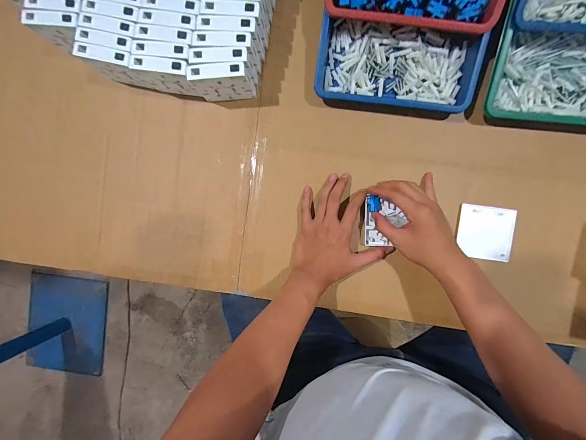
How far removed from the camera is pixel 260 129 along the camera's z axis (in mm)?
488

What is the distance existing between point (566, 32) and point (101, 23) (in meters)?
0.684

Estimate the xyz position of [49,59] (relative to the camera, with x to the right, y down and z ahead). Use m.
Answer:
(-0.447, -0.294, 0.515)

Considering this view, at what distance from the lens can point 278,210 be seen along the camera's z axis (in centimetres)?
50.4

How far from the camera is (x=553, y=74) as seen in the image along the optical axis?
425 mm

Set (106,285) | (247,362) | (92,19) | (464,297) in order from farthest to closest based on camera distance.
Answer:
(106,285) → (92,19) → (464,297) → (247,362)

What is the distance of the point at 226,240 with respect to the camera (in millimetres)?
502

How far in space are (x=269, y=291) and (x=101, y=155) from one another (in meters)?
0.396

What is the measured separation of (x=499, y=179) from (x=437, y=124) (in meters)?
0.143

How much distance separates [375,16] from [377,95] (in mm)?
108

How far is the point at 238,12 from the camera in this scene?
39.9cm

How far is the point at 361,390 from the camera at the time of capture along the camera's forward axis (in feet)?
1.000

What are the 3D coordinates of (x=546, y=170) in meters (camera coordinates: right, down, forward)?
(0.422, -0.083, 0.467)

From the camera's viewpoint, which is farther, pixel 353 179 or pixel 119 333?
pixel 119 333

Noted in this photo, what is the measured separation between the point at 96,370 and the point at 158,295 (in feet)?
1.581

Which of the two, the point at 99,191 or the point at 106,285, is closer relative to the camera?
the point at 99,191

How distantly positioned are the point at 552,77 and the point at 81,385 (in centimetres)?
202.4

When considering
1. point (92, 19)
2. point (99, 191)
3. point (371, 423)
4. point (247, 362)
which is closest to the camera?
point (371, 423)

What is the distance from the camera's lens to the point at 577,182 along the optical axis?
1.503ft

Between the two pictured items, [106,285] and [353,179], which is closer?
[353,179]

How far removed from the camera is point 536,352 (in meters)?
0.325

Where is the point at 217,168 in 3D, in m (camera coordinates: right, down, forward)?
(-0.134, -0.091, 0.501)

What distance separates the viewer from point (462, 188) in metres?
0.485
